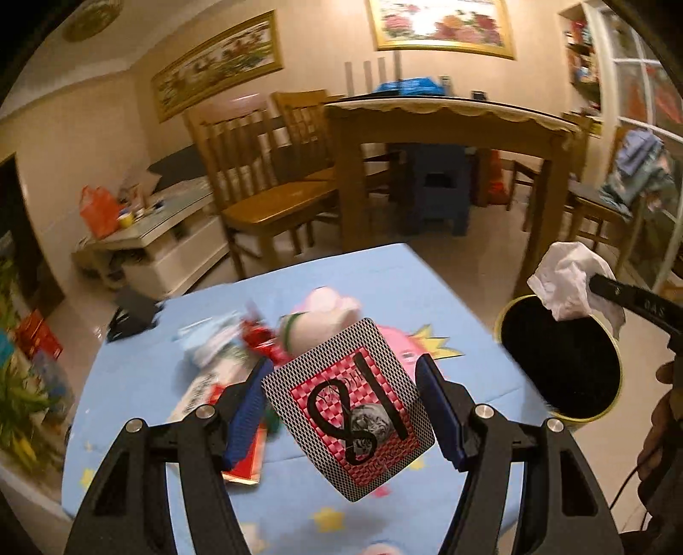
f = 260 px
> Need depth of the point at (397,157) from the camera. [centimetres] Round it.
164 centimetres.
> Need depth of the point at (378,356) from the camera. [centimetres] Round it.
11 centimetres.
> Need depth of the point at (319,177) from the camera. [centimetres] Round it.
123 centimetres.
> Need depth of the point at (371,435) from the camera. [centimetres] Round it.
10 centimetres.
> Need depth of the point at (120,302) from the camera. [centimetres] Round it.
35 centimetres.
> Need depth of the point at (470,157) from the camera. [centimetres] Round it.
157 centimetres.
